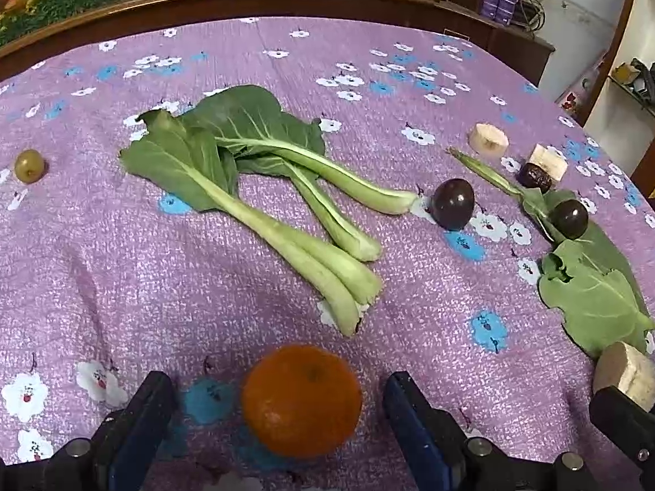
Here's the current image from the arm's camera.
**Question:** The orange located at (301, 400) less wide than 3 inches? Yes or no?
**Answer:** yes

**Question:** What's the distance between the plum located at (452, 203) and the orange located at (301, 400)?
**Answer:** Roughly 13 centimeters in a straight line.

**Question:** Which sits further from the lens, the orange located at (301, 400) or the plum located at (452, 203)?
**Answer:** The plum sits farther back.

